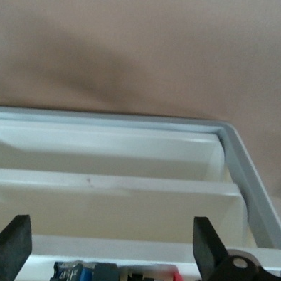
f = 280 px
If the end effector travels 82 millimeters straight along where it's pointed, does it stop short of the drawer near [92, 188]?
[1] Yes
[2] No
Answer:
2
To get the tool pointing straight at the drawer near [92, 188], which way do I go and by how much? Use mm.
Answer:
19 millimeters to the left; 10 millimeters up
